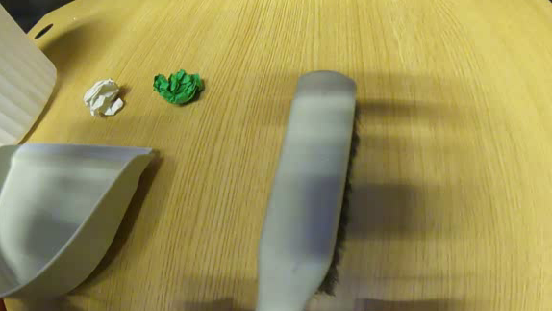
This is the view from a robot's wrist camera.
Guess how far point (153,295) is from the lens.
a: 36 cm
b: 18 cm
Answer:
b
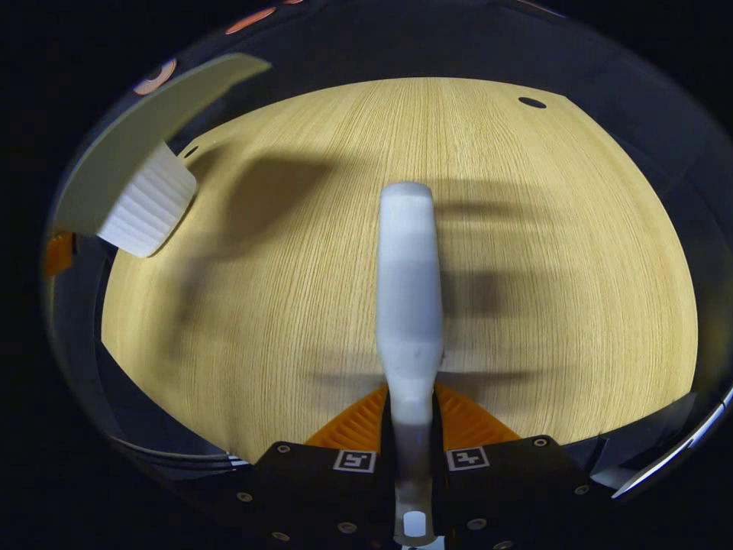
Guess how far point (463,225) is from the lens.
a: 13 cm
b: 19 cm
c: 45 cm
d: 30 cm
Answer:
b
